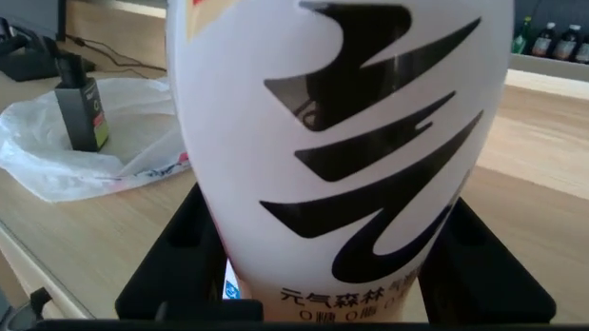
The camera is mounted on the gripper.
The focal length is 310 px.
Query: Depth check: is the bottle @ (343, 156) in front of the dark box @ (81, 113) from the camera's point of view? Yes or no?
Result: Yes.
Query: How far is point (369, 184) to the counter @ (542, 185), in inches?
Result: 22.0in.
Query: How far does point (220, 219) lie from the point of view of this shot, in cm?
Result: 7.6cm.
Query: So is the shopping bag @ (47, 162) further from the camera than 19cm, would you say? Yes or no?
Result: Yes.
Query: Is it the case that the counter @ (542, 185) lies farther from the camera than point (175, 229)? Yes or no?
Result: Yes.
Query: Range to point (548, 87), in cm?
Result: 32.1cm.
